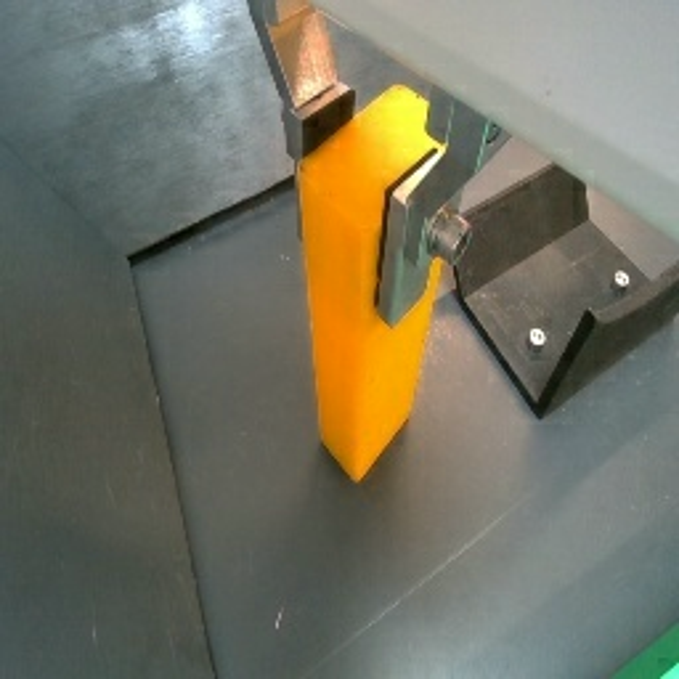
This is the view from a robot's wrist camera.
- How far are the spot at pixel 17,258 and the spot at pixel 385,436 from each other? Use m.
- Somewhere around 0.229 meters.
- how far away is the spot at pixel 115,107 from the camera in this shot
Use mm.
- Approximately 308 millimeters.
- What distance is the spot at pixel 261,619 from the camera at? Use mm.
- Roughly 211 millimeters from the viewpoint.
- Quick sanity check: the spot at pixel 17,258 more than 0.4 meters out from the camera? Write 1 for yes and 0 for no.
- 0
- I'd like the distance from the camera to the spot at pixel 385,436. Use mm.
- About 236 millimeters from the camera.
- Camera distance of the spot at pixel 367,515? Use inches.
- Approximately 9.1 inches.
